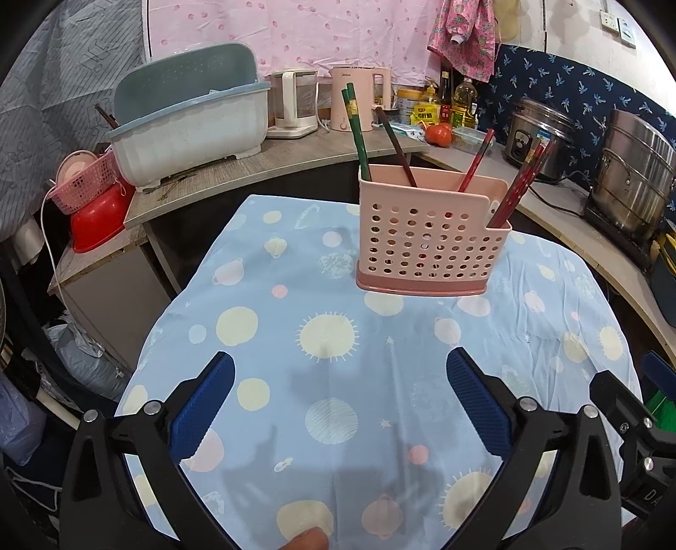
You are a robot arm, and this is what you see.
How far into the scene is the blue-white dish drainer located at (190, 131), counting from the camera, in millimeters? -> 435 mm
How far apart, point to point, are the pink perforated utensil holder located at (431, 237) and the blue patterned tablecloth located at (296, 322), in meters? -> 0.180 m
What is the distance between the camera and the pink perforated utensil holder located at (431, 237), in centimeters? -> 27.0 cm
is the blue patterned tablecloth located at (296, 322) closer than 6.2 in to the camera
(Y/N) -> N
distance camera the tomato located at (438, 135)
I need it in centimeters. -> 73.6 cm
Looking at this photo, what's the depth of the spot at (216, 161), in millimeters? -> 563 mm
